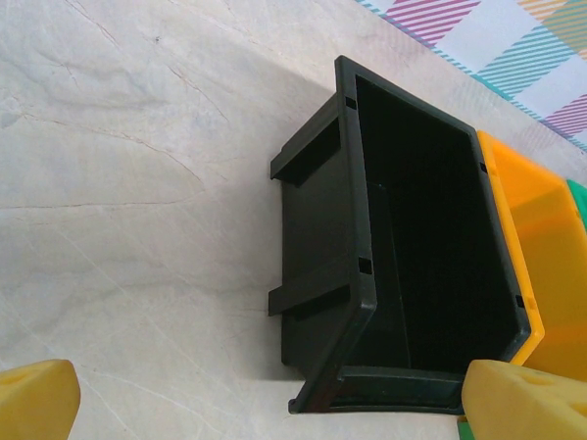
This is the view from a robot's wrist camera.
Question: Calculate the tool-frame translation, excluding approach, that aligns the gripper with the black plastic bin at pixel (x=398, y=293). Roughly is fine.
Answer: Right 9 cm, down 8 cm.

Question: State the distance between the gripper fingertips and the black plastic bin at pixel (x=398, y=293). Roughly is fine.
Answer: About 20 cm.

